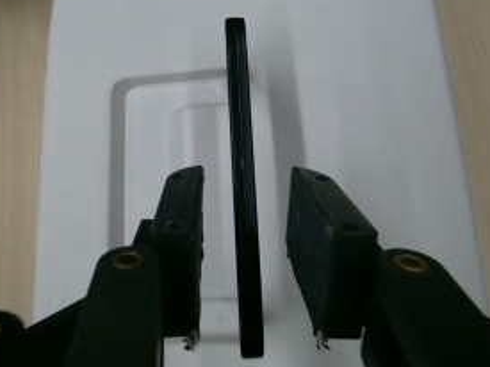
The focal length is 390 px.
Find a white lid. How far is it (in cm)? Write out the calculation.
Pixel: (357, 89)
Edge pixels: (41, 169), (464, 169)
Apparent size = 464 - 41 = 423 px
True size: about 17.0 cm
Depth = focal length * true size / apparent size = 390 * 17.0 / 423 = 15.7 cm
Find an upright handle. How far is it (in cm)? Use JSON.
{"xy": [239, 134], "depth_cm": 11.6}
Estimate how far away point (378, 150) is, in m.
0.148
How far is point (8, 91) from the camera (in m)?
0.344
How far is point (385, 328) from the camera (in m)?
0.065
